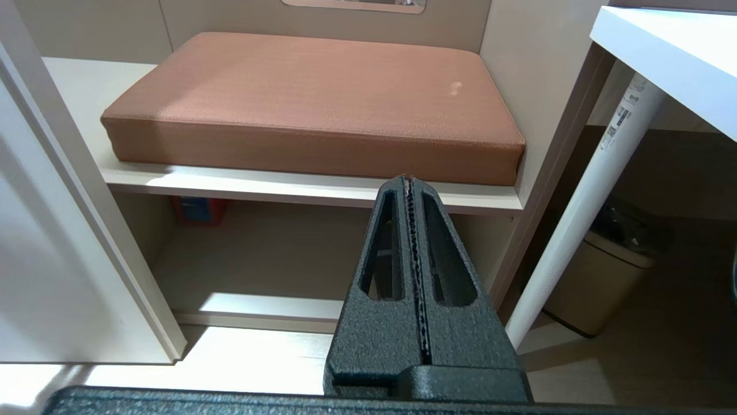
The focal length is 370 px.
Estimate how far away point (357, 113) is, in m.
0.62
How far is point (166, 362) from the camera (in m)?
0.79
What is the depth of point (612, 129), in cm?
43.2
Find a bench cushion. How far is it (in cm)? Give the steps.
Location: (317, 98)
Edges: (123, 93), (512, 118)
Size in the image = sqrt((512 - 123)^2 + (118 - 93)^2) = 390 px
Real size ≈ 67.0 cm
Distance = focal length * real size / size in the image = 370 * 67.0 / 390 = 63.6 cm
